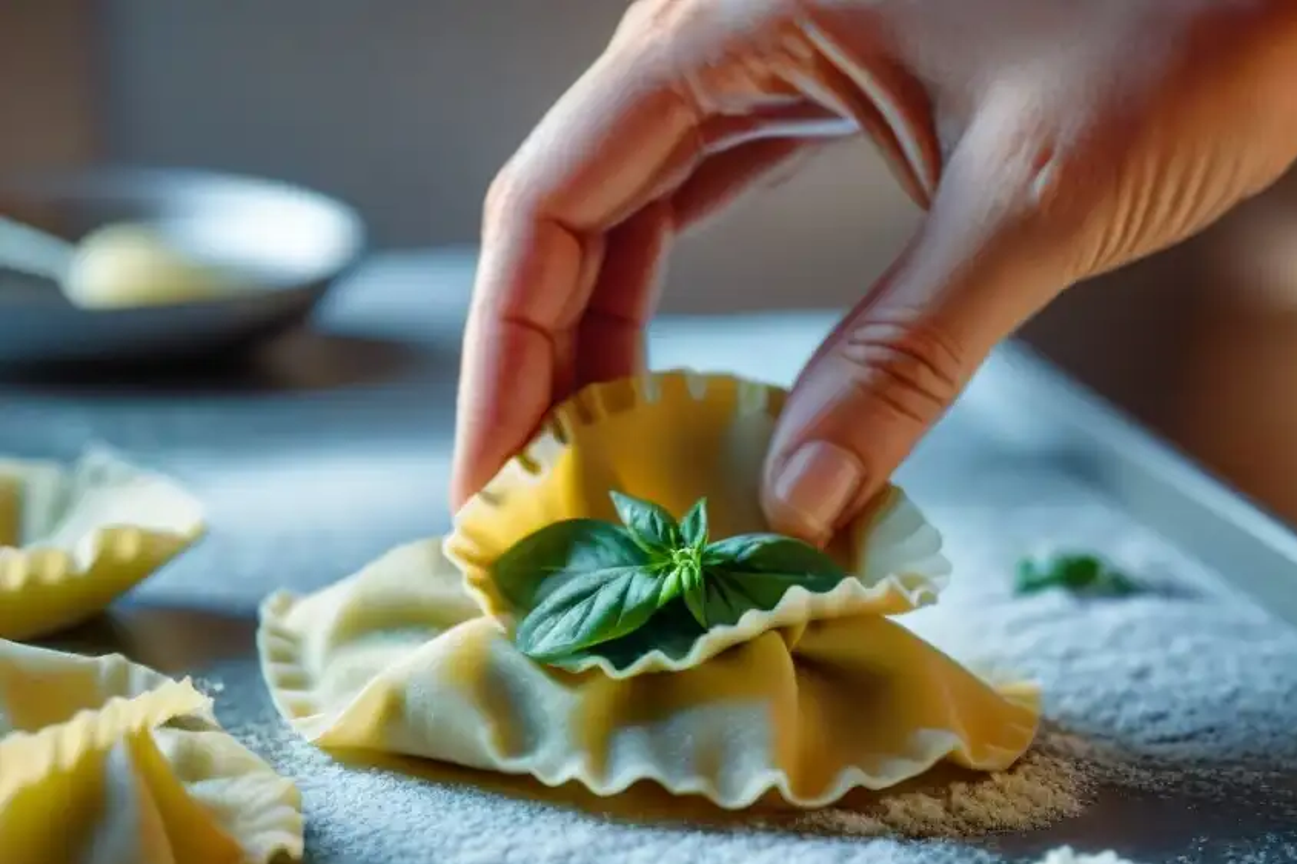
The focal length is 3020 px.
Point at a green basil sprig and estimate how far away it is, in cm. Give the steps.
Location: (644, 583)
Edges: (503, 595), (836, 564)
Span in pixels = sqrt((836 - 503)^2 + (595 - 564)^2) = 334 px
Real span: about 5.5 cm
Depth = focal length * real span / span in pixels = 3020 * 5.5 / 334 = 49.7 cm
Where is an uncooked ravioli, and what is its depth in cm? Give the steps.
Location: (649, 707)
Edges: (265, 612), (1033, 689)
Span in pixels = sqrt((1033 - 265)^2 + (689 - 612)^2) = 772 px
Real span: about 12.7 cm
Depth = focal length * real span / span in pixels = 3020 * 12.7 / 772 = 49.7 cm
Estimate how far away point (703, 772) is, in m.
0.479
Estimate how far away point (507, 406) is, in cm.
54.4
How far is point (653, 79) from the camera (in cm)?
53.6
